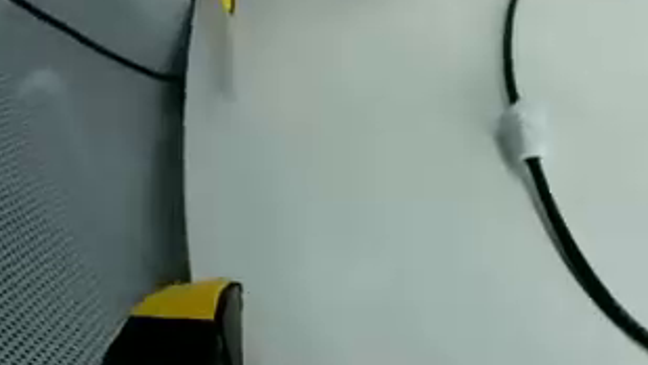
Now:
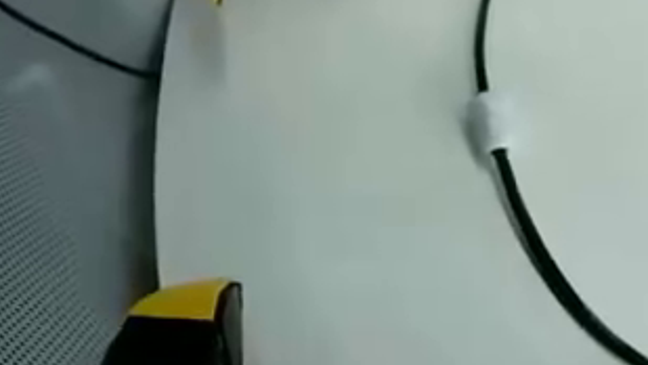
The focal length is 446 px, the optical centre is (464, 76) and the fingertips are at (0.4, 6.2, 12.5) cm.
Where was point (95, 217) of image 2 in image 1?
[119, 220]
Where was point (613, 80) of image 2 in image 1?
[635, 92]
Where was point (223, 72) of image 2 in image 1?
[231, 82]
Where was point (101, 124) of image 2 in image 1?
[126, 128]
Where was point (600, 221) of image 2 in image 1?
[629, 227]
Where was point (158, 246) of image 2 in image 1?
[189, 250]
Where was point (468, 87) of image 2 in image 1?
[499, 97]
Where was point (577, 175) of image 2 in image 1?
[606, 183]
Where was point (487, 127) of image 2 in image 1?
[520, 136]
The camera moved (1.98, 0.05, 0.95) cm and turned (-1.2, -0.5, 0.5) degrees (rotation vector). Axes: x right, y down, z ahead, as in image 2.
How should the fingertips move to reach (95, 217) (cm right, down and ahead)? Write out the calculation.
Same point in image 1: (119, 220)
Lens distortion: too large to triangulate
Estimated depth ≈ 17.7 cm
Right of the camera ≈ -20.8 cm
Down from the camera ≈ 7.9 cm
Offset = (right, down, depth) − fingertips = (-20.8, 7.9, 17.7) − (0.4, 6.2, 12.5) = (-21.2, 1.7, 5.2) cm
Between the fingers? no
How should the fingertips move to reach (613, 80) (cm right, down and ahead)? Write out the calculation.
Same point in image 1: (635, 92)
Lens distortion: too large to triangulate
Estimated depth ≈ 26.3 cm
Right of the camera ≈ 9.1 cm
Down from the camera ≈ 0.3 cm
Offset = (right, down, depth) − fingertips = (9.1, 0.3, 26.3) − (0.4, 6.2, 12.5) = (8.7, -5.9, 13.8) cm
Between the fingers? no
